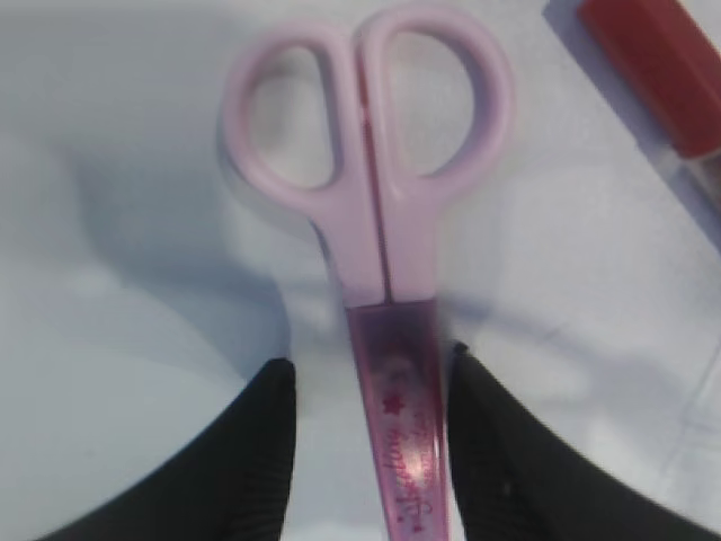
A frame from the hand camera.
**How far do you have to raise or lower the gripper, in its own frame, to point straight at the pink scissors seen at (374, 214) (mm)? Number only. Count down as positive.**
-40

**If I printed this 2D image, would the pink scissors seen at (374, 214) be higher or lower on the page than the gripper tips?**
higher

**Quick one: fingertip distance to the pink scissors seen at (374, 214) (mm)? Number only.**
40

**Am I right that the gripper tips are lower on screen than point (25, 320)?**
yes

